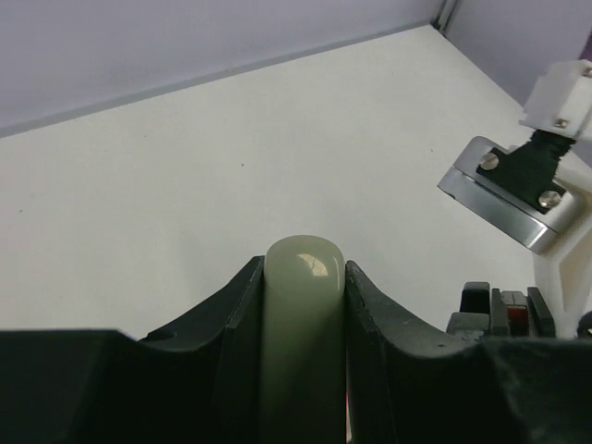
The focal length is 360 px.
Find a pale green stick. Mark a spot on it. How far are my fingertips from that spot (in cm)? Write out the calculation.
Where the fingertips would meet: pixel (303, 269), depth ≈ 14.9 cm
Pale green stick: pixel (304, 370), depth ≈ 10.7 cm
Ahead = object depth - fingertip depth = 10.7 - 14.9 = -4.2 cm
Right of the fingertips ≈ 0.0 cm
Down from the fingertips ≈ 2.5 cm
Straight-line distance = √(ahead² + right² + down²) = √((-4.2)² + 0.0² + 2.5²) = 4.9 cm
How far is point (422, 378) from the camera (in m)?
0.047
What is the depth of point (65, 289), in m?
0.356
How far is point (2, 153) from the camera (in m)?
0.437
